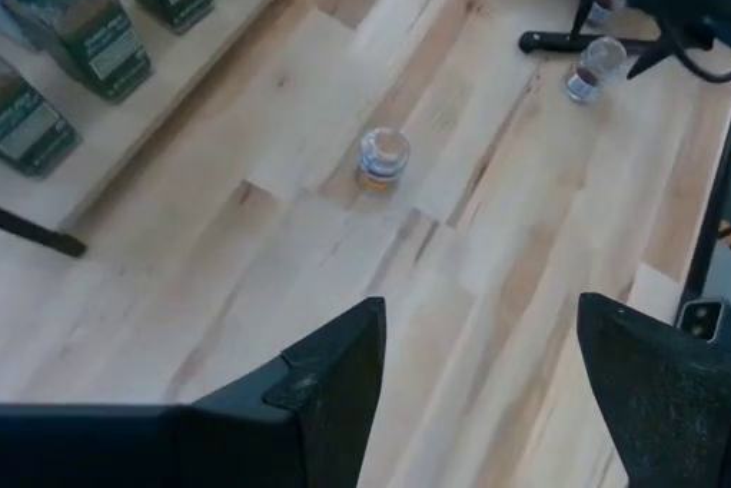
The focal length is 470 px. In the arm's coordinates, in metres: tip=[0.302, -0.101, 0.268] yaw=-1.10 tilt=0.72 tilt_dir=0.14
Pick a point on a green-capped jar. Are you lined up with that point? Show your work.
Green-capped jar: pixel (86, 36)
Going straight down, the gripper lands at: (352, 368)
Error right in the image ≈ -0.176 m
Error up in the image ≈ 0.177 m
Image right, in the arm's axes = (cos(yaw), sin(yaw)) = (cos(-1.10), sin(-1.10)) = (0.454, -0.891)
Image up, in the arm's axes = (-sin(yaw), cos(yaw)) = (0.891, 0.454)
Move = error right × image right + error up × image up = -0.176 × (0.454, -0.891) + 0.177 × (0.891, 0.454) = (0.078, 0.237) m
New position = tip + move = (0.302, -0.101) + (0.078, 0.237) = (0.380, 0.136) m
Distance to move = √(0.078² + 0.237²) = 0.250 m
Lined up (within 0.02 m)? 0.250 ≥ 0.02, so no
